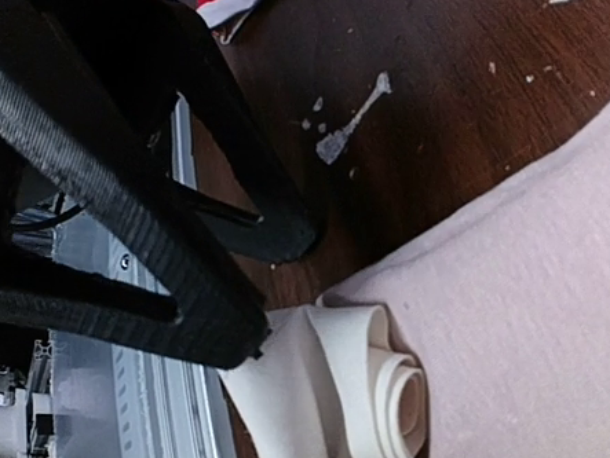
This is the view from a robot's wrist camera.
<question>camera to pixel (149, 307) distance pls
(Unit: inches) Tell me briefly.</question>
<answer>Pixel (149, 307) sits 3.4 in from the camera.</answer>
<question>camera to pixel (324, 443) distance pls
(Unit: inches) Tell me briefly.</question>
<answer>Pixel (324, 443) sits 3.5 in from the camera.</answer>
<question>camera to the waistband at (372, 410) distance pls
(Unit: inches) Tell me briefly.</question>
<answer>The waistband at (372, 410) sits 3.4 in from the camera.</answer>
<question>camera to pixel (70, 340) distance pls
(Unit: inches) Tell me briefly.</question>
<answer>Pixel (70, 340) sits 17.5 in from the camera.</answer>
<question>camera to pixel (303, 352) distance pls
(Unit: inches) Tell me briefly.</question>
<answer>Pixel (303, 352) sits 3.9 in from the camera.</answer>
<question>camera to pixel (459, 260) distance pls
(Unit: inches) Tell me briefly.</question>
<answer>Pixel (459, 260) sits 3.5 in from the camera.</answer>
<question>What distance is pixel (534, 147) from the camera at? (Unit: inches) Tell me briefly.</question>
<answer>The depth of pixel (534, 147) is 3.0 in.</answer>
